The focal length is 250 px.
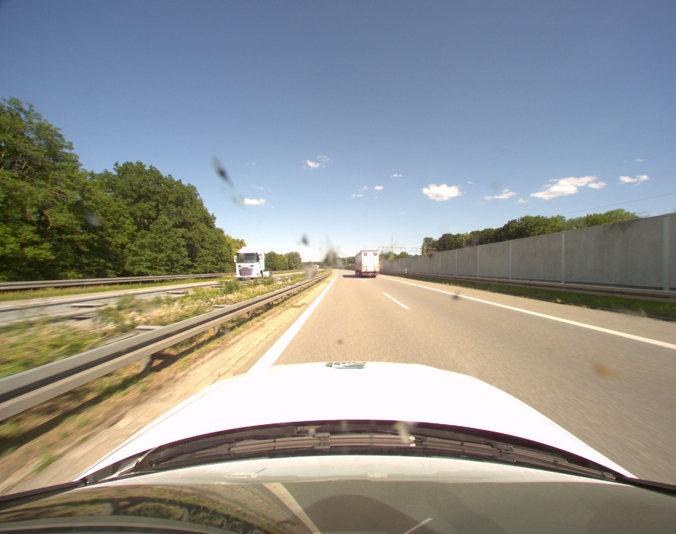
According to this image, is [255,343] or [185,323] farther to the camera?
[255,343]

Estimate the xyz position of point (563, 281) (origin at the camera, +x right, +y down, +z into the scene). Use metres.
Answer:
(11.11, 0.82, 12.74)

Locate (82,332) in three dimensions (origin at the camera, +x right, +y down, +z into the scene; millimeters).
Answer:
(-3002, 761, 2913)

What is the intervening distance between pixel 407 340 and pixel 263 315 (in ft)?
15.3

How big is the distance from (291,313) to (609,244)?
13.2 m

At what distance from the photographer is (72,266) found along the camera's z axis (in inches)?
1503

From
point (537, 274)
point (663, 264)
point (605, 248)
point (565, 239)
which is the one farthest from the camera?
point (537, 274)

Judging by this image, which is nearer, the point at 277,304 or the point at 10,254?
the point at 277,304

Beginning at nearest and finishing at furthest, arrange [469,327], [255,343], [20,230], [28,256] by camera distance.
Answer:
[255,343] < [469,327] < [28,256] < [20,230]

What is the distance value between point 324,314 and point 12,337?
680 centimetres

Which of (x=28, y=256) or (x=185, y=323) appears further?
(x=28, y=256)

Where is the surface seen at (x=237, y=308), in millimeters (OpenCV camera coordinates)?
(-2362, 939, 5665)

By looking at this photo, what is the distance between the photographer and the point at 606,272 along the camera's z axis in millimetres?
10641

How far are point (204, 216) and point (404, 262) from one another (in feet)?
178

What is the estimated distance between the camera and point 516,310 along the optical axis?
28.6 ft

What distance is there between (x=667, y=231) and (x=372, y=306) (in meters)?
10.4

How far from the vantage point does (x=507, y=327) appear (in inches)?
248

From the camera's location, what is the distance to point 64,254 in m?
35.4

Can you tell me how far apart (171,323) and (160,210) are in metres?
64.2

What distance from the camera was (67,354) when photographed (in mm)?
2261

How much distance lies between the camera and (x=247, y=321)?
6.90 m

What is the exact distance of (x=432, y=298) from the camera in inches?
478

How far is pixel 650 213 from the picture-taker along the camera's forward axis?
937 centimetres
